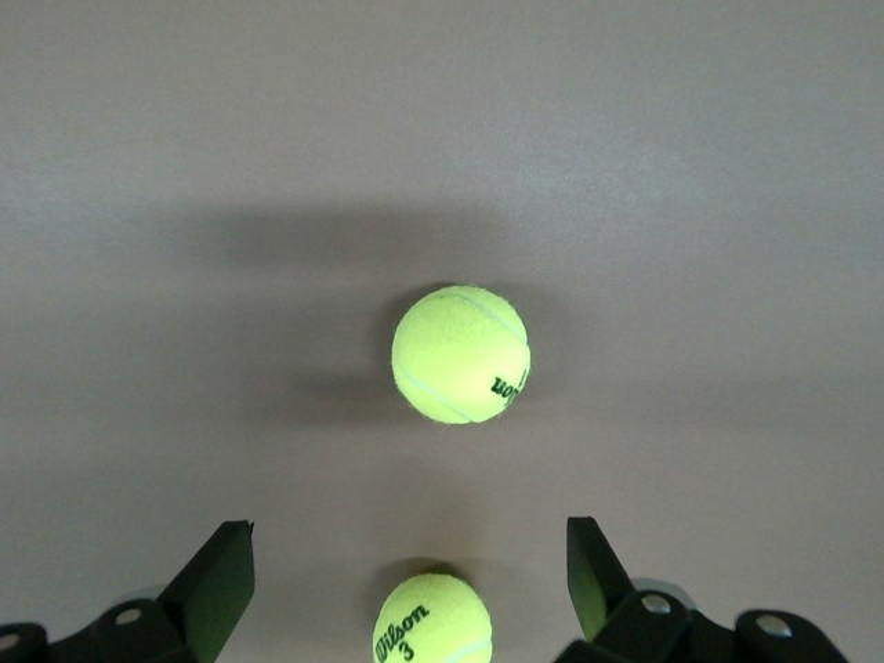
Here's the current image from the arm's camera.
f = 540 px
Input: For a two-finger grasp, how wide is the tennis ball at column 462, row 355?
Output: 6.5 centimeters
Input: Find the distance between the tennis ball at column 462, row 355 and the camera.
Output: 24.3 centimeters
